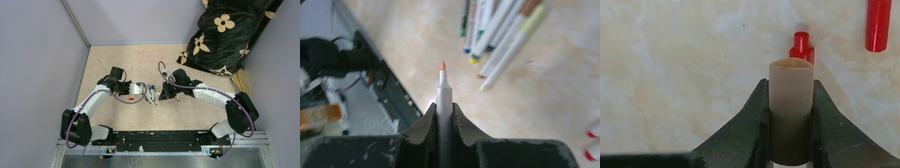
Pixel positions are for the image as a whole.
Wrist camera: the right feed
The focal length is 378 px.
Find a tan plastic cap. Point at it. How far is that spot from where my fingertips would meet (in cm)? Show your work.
Where the fingertips would meet: at (791, 90), depth ≈ 14.9 cm
Tan plastic cap: at (791, 94), depth ≈ 10.7 cm
Ahead = object depth − fingertip depth = 10.7 − 14.9 = -4.2 cm
Right of the fingertips ≈ 0.0 cm
Down from the fingertips ≈ -0.4 cm
Distance = √(ahead² + right² + down²) = √((-4.2)² + 0.0² + (-0.4)²) = 4.2 cm
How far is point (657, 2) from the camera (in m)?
0.262
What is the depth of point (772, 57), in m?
0.245
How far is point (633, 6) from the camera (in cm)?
27.1
